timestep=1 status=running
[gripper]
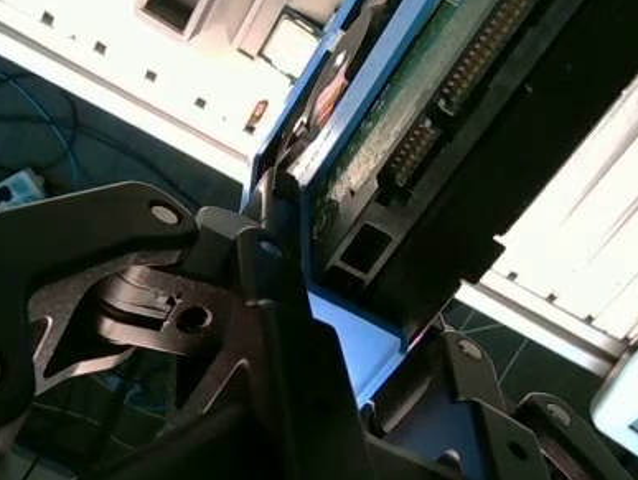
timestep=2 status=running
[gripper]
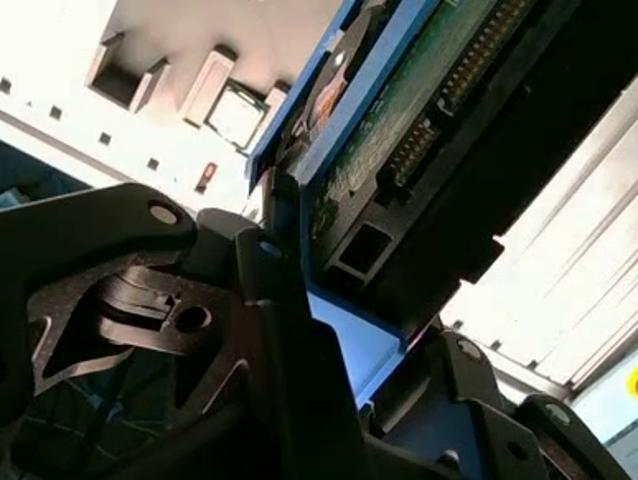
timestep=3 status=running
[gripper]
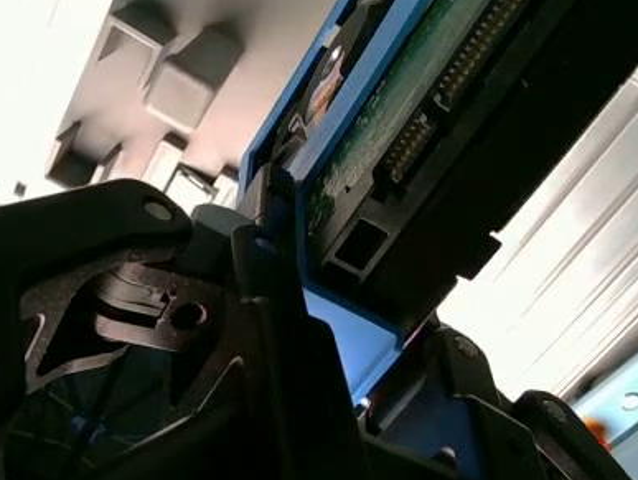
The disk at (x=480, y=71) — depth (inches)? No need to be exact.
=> The camera is 5 inches from the disk at (x=480, y=71).
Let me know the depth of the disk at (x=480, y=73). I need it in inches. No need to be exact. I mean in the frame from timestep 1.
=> I'd estimate 5 inches.
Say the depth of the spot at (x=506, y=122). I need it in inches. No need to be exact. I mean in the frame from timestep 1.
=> Looks like 5 inches.
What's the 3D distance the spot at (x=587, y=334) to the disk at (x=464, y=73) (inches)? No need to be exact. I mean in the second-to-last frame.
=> My estimate is 19 inches.
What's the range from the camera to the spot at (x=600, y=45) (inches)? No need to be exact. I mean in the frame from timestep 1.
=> It's 4 inches away.
